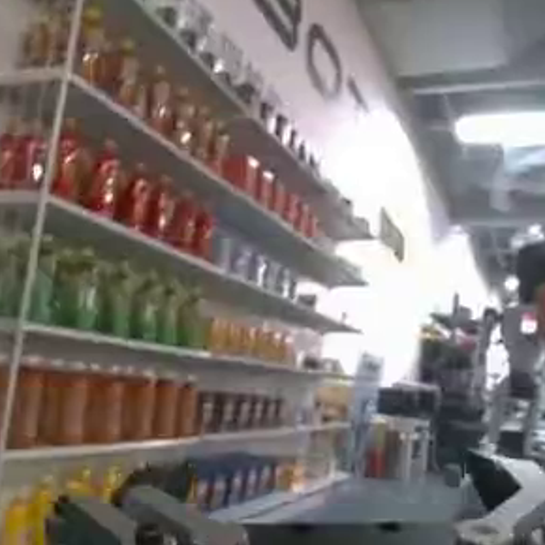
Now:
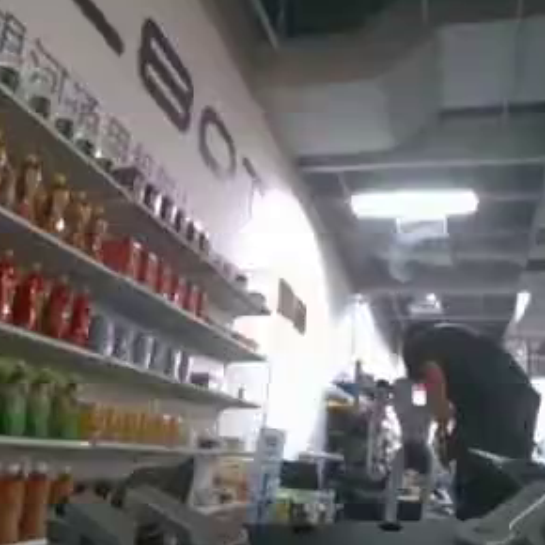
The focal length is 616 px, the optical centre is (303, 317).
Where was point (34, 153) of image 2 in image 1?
[162, 65]
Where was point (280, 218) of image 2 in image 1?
[383, 143]
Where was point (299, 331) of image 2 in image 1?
[398, 260]
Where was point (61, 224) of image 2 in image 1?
[186, 139]
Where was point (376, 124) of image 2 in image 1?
[489, 40]
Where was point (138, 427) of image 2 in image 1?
[252, 342]
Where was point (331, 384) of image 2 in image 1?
[428, 316]
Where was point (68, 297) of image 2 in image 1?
[192, 212]
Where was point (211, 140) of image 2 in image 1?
[318, 58]
